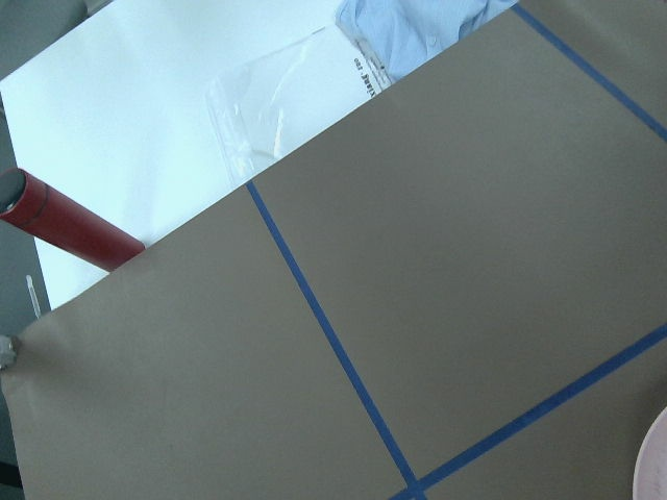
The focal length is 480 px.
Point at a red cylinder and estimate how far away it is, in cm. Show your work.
Location: (40, 210)
Endpoints: (53, 244), (77, 203)
Size in the image = sqrt((77 - 53)^2 + (244 - 203)^2) = 48 px
Real size: about 5.5 cm
Depth = focal length * real size / size in the image = 480 * 5.5 / 48 = 55.0 cm
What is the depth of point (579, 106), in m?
0.530
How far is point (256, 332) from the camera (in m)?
0.538
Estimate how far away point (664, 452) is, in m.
0.389
